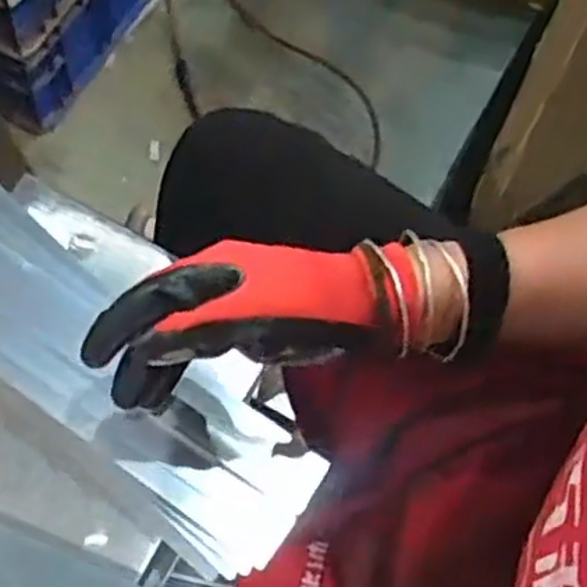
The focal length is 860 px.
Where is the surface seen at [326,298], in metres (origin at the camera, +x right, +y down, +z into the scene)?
(0.015, 0.003, 0.410)

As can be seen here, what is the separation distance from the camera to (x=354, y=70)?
137.3cm

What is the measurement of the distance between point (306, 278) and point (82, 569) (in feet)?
0.685

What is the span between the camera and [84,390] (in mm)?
518

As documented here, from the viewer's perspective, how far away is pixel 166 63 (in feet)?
4.290

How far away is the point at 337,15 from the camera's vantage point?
137.6 cm

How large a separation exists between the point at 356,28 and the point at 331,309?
1044 mm

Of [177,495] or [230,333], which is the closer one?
[230,333]

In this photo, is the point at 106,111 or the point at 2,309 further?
the point at 106,111

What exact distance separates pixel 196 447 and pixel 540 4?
105.2 centimetres

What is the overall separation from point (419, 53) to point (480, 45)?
9.1 centimetres

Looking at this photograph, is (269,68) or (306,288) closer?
(306,288)

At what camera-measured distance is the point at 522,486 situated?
45.7 centimetres

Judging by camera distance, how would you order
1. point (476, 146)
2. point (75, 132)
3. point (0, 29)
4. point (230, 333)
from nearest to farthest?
point (230, 333)
point (0, 29)
point (75, 132)
point (476, 146)

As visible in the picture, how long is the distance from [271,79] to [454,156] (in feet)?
1.057

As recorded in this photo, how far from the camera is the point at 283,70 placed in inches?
53.15

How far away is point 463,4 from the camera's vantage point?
52.79 inches

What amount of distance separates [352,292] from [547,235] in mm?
102

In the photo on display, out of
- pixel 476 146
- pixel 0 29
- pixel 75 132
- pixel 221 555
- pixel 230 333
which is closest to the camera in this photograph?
pixel 230 333

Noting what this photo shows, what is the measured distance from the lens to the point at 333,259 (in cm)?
42.5

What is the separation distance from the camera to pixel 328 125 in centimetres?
139.1

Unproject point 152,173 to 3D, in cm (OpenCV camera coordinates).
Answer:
(-21.1, -17.8, 129.4)

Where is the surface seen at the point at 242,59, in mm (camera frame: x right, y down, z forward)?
(-79, -356, 1346)
